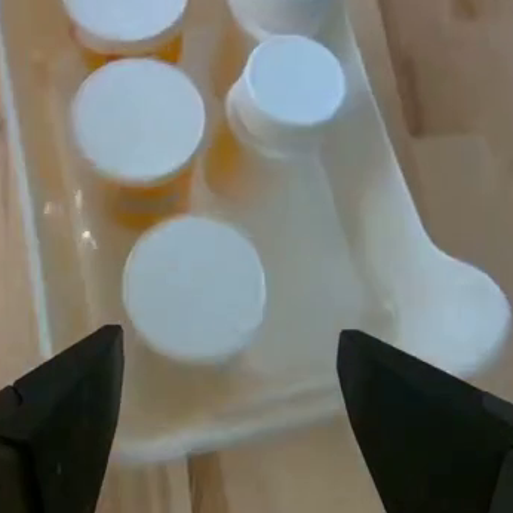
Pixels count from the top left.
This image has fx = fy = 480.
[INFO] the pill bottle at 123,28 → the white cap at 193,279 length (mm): 93
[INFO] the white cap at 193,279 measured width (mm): 46
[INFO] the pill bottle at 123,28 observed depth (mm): 169
